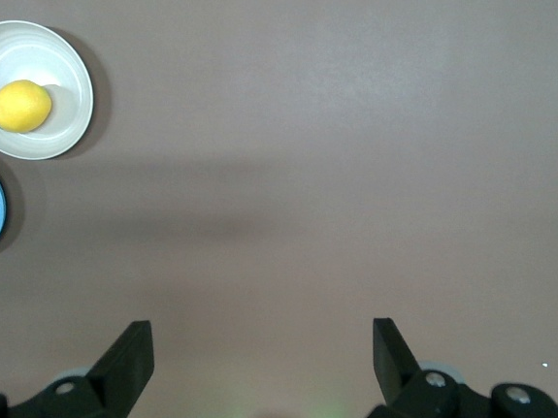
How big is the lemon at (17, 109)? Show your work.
Actual size ≈ 8.0 cm
Edges: (0, 127), (41, 86)
Size in pixels = √((41 − 0)² + (127 − 86)²) = 58 px
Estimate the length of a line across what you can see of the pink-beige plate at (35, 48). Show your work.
Actual size ≈ 19.6 cm
Edges: (34, 23), (34, 159)
Size in pixels = 159 − 23 = 136 px
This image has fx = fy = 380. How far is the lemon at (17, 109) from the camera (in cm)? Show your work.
Distance from the camera = focal length × actual size / size in pixels = 380 × 8.0 / 58 = 52.4 cm
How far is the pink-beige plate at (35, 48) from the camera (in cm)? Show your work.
Distance from the camera = focal length × actual size / size in pixels = 380 × 19.6 / 136 = 54.8 cm
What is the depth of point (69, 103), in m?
0.565
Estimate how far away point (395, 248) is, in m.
0.613
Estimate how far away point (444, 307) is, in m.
0.632
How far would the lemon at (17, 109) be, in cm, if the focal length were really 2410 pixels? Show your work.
Distance from the camera = focal length × actual size / size in pixels = 2410 × 8.0 / 58 = 332.4 cm
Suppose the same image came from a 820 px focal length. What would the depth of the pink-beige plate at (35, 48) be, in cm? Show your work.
Distance from the camera = focal length × actual size / size in pixels = 820 × 19.6 / 136 = 118.2 cm
